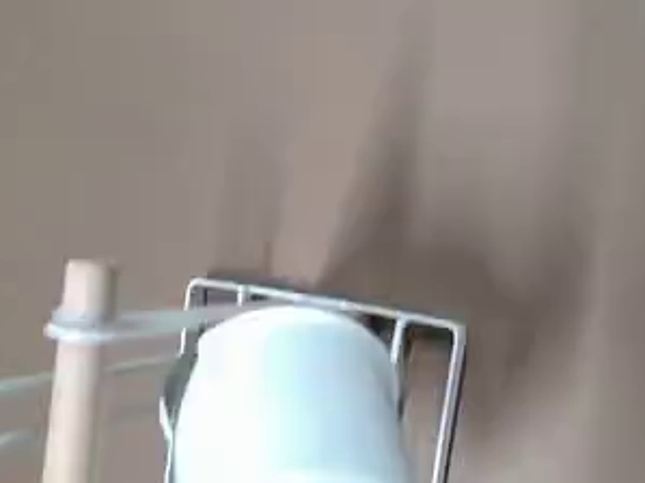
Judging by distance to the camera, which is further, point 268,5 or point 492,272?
point 268,5

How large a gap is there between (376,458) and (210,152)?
234 millimetres

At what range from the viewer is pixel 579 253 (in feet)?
1.126

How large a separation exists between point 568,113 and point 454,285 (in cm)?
8.9

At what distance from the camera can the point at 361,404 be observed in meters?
0.227

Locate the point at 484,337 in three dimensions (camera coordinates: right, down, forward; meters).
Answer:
(0.070, 0.042, 0.357)

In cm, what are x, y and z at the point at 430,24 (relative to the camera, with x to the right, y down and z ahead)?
(4.8, -9.6, 37.4)

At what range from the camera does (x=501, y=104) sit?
0.359 metres

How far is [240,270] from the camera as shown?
403 mm

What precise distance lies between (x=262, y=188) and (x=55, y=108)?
0.123 m

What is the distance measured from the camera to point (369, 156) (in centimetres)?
38.1

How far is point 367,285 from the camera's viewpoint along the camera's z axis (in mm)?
378

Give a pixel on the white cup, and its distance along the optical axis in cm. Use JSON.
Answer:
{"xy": [298, 481], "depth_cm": 20.1}

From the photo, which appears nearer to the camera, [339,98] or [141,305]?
[339,98]

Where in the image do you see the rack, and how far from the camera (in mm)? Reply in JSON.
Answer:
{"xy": [436, 473], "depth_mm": 355}

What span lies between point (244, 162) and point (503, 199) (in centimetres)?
12.5

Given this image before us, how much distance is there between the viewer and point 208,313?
283 mm

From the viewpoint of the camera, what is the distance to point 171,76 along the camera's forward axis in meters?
0.422

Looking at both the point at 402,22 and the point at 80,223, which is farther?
the point at 80,223
